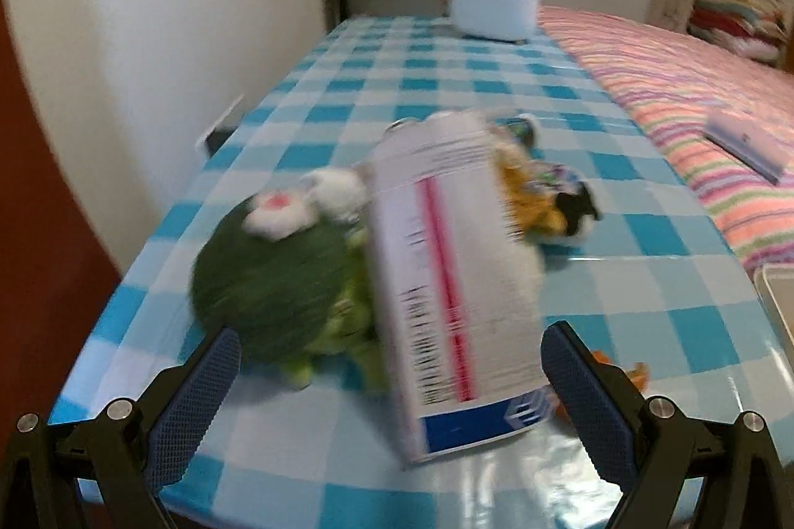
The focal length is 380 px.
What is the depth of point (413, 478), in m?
0.16
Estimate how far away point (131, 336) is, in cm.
22.7
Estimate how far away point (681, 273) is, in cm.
24.7
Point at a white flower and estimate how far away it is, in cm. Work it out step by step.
Position in the image: (281, 213)
Edge pixels: (246, 216), (317, 214)
Span in the image = √((317 - 246)² + (216 - 214)²) = 71 px
Actual span ≈ 3.2 cm
Distance = focal length · actual span / span in the image = 380 · 3.2 / 71 = 17.1 cm
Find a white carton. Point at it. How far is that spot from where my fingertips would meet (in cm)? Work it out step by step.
Where the fingertips would meet: pixel (388, 325), depth ≈ 13.1 cm
White carton: pixel (456, 300), depth ≈ 16.5 cm
Ahead = object depth - fingertip depth = 16.5 - 13.1 = 3.4 cm
Right of the fingertips ≈ 3.0 cm
Down from the fingertips ≈ -0.2 cm
Distance = √(ahead² + right² + down²) = √(3.4² + 3.0² + (-0.2)²) = 4.5 cm
